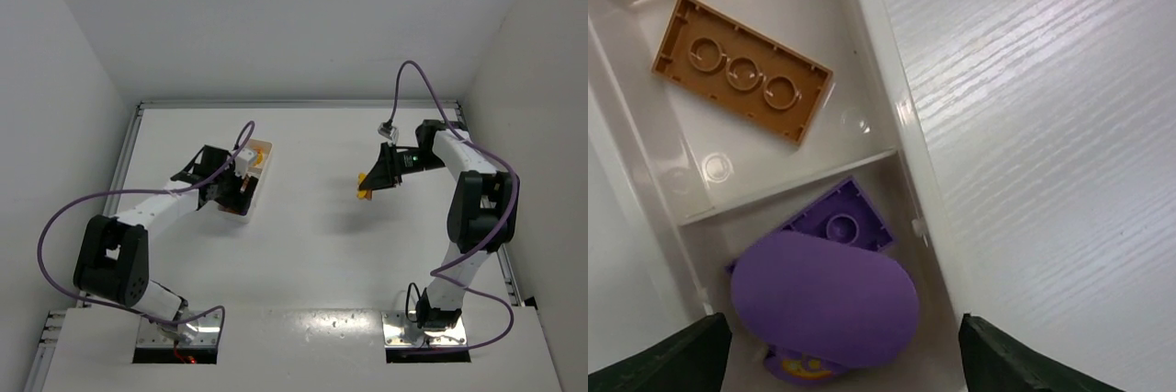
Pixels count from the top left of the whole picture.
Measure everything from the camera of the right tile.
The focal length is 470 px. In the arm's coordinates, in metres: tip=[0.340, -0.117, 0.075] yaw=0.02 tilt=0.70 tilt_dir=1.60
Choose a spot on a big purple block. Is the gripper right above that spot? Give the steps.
Big purple block: pixel (825, 299)
Spot straight below the gripper: (842, 321)
Gap right in the image ≈ -0.005 m
Gap up in the image ≈ 0.007 m
Image right, in the arm's axes = (cos(yaw), sin(yaw)) = (cos(0.02), sin(0.02)) = (1.000, 0.020)
Image up, in the arm's axes = (-sin(yaw), cos(yaw)) = (-0.020, 1.000)
Move = gap right × image right + gap up × image up = -0.005 × (1.000, 0.020) + 0.007 × (-0.020, 1.000) = (-0.005, 0.007) m
New position = tip + move = (0.340, -0.117) + (-0.005, 0.007) = (0.335, -0.110) m
Length of the move = √((-0.005)² + 0.007²) = 0.009 m
Lined up (within 0.02 m)? 0.009 < 0.02, so yes
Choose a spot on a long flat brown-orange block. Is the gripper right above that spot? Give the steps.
Long flat brown-orange block: pixel (741, 68)
Spot straight below the gripper: (842, 321)
Gap right in the image ≈ -0.040 m
Gap up in the image ≈ 0.090 m
Image right, in the arm's axes = (cos(yaw), sin(yaw)) = (cos(0.02), sin(0.02)) = (1.000, 0.020)
Image up, in the arm's axes = (-sin(yaw), cos(yaw)) = (-0.020, 1.000)
Move = gap right × image right + gap up × image up = -0.040 × (1.000, 0.020) + 0.090 × (-0.020, 1.000) = (-0.042, 0.089) m
New position = tip + move = (0.340, -0.117) + (-0.042, 0.089) = (0.298, -0.028) m
Length of the move = √((-0.042)² + 0.089²) = 0.098 m
Lined up (within 0.02 m)? 0.098 ≥ 0.02, so no
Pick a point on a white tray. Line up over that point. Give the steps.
White tray: pixel (893, 113)
Spot straight below the gripper: (842, 321)
Gap right in the image ≈ 0.017 m
Gap up in the image ≈ 0.066 m
Image right, in the arm's axes = (cos(yaw), sin(yaw)) = (cos(0.02), sin(0.02)) = (1.000, 0.020)
Image up, in the arm's axes = (-sin(yaw), cos(yaw)) = (-0.020, 1.000)
Move = gap right × image right + gap up × image up = 0.017 × (1.000, 0.020) + 0.066 × (-0.020, 1.000) = (0.016, 0.066) m
New position = tip + move = (0.340, -0.117) + (0.016, 0.066) = (0.356, -0.051) m
Length of the move = √(0.016² + 0.066²) = 0.068 m
Lined up already (within 0.02 m)? 0.068 ≥ 0.02, so no
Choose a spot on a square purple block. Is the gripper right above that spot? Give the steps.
Square purple block: pixel (841, 219)
Spot straight below the gripper: (842, 321)
Gap right in the image ≈ -0.001 m
Gap up in the image ≈ 0.030 m
Image right, in the arm's axes = (cos(yaw), sin(yaw)) = (cos(0.02), sin(0.02)) = (1.000, 0.020)
Image up, in the arm's axes = (-sin(yaw), cos(yaw)) = (-0.020, 1.000)
Move = gap right × image right + gap up × image up = -0.001 × (1.000, 0.020) + 0.030 × (-0.020, 1.000) = (-0.002, 0.030) m
New position = tip + move = (0.340, -0.117) + (-0.002, 0.030) = (0.338, -0.087) m
Length of the move = √((-0.002)² + 0.030²) = 0.030 m
Lined up (within 0.02 m)? 0.030 ≥ 0.02, so no
